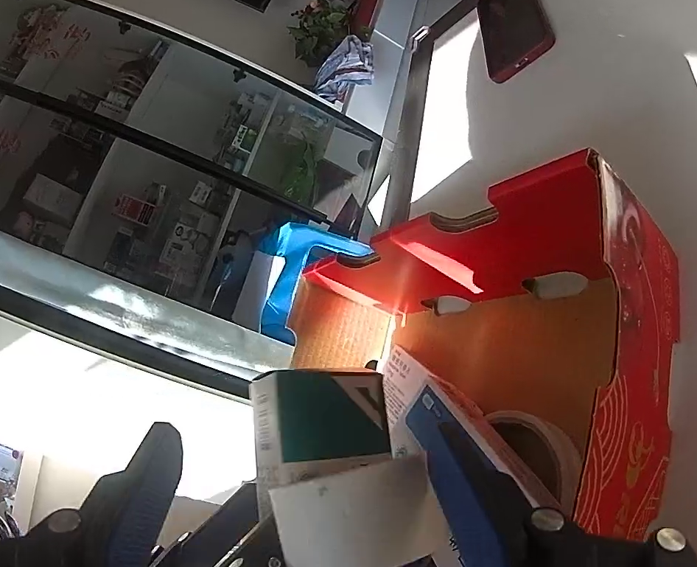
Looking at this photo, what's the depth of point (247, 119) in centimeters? 158.4 centimeters
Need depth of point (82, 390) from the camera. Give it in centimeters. 83.4 centimeters
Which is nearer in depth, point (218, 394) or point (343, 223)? point (218, 394)
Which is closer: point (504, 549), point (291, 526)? point (504, 549)
